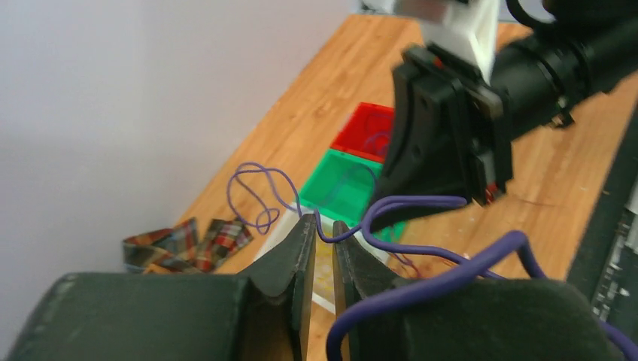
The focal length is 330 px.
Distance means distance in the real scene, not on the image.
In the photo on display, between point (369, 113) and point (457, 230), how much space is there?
0.273 m

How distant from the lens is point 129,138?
0.618 meters

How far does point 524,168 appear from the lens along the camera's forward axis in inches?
21.02

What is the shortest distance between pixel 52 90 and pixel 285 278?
62.0 cm

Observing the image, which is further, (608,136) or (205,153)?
(205,153)

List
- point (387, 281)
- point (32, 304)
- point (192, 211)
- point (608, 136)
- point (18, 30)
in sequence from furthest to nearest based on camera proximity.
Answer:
point (192, 211) → point (32, 304) → point (608, 136) → point (18, 30) → point (387, 281)

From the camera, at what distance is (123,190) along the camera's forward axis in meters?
0.642

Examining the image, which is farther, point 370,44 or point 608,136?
point 370,44

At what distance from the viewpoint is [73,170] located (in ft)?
1.845

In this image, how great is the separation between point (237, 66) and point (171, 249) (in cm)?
43.1

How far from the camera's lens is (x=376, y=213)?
22.8 centimetres

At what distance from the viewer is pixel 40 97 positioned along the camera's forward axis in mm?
497

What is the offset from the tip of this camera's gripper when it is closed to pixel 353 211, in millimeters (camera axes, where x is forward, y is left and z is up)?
(454, -55, -33)

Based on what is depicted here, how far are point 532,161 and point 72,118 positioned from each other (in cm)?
77.0

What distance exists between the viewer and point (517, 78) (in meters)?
0.182

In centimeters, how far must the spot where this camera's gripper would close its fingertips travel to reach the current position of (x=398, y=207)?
9.5

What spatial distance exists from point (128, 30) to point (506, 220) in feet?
2.305

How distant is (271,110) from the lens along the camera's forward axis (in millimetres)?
851

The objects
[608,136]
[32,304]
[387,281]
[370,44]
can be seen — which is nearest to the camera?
[387,281]

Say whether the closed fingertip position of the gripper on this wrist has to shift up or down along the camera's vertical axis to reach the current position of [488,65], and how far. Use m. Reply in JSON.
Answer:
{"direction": "up", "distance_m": 0.079}

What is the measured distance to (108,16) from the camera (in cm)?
52.8

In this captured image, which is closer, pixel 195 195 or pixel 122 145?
pixel 122 145

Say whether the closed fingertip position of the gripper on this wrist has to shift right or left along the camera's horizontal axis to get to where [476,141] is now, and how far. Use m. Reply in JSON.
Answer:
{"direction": "right", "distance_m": 0.091}

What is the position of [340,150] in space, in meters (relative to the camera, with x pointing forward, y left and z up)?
(0.593, -0.029, 0.062)

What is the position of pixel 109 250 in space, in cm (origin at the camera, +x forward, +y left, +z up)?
(65.9, 44.1, -13.5)

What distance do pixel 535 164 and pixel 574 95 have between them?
1.310 feet

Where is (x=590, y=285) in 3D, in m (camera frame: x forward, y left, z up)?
(0.422, -0.350, -0.133)
